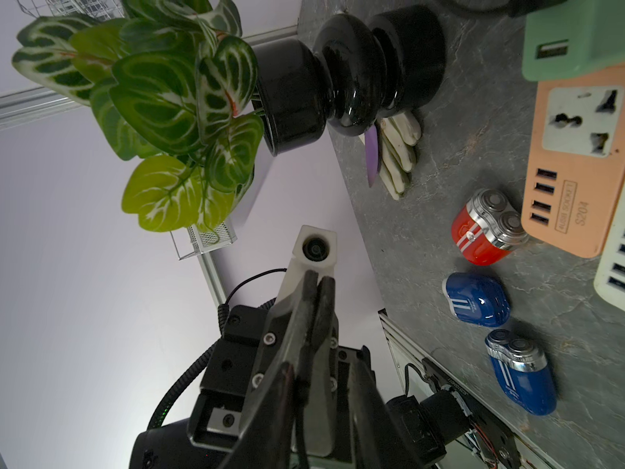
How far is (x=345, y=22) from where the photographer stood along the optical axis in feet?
0.75

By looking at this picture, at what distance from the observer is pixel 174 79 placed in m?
0.14

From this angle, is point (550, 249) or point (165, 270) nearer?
point (550, 249)

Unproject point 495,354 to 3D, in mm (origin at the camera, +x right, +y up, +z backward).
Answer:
(191, -117, -272)

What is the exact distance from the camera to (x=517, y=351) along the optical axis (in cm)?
25.0

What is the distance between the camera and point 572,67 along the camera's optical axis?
0.10 meters

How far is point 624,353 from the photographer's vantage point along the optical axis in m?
0.19

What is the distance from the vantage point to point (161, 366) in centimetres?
66.0

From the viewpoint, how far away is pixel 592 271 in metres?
0.19

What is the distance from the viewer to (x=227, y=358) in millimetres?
158

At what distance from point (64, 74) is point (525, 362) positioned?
1.343 feet

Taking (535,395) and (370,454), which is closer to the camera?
(370,454)

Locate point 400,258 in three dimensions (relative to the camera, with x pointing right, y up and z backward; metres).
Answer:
(0.166, -0.041, -0.490)

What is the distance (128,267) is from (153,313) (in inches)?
4.62

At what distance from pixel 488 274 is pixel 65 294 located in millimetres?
822

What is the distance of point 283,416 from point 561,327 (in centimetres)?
27.4
